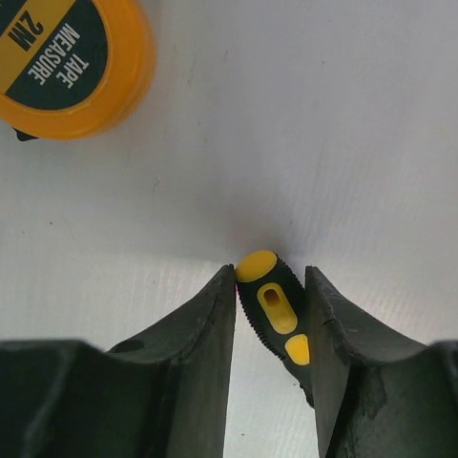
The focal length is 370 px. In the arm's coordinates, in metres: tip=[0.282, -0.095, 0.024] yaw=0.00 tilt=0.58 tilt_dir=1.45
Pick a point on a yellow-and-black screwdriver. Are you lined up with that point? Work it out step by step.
Yellow-and-black screwdriver: pixel (273, 304)
Spot straight below the gripper: (270, 275)
Gap right in the image ~ 0.001 m
Gap up in the image ~ -0.008 m
Image right, in the arm's axes = (cos(yaw), sin(yaw)) = (cos(0.00), sin(0.00)) = (1.000, 0.000)
Image up, in the arm's axes = (-sin(yaw), cos(yaw)) = (0.000, 1.000)
Move = gap right * image right + gap up * image up = 0.001 * (1.000, 0.000) + (-0.008) * (0.000, 1.000) = (0.001, -0.008) m
Target = tip + move = (0.282, -0.095) + (0.001, -0.008) = (0.283, -0.103) m
Distance to move = sqrt(0.001**2 + (-0.008)**2) = 0.008 m
Lined up (within 0.02 m)? 0.008 < 0.02, so yes
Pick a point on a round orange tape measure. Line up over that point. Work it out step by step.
Round orange tape measure: pixel (53, 56)
Spot straight below the gripper: (270, 275)
Gap right in the image ~ -0.065 m
Gap up in the image ~ 0.080 m
Image right, in the arm's axes = (cos(yaw), sin(yaw)) = (cos(0.00), sin(0.00)) = (1.000, 0.000)
Image up, in the arm's axes = (-sin(yaw), cos(yaw)) = (0.000, 1.000)
Move = gap right * image right + gap up * image up = -0.065 * (1.000, 0.000) + 0.080 * (0.000, 1.000) = (-0.065, 0.080) m
Target = tip + move = (0.282, -0.095) + (-0.065, 0.080) = (0.217, -0.015) m
Distance to move = sqrt((-0.065)**2 + 0.080**2) = 0.103 m
Lined up already (within 0.02 m)? 0.103 >= 0.02, so no
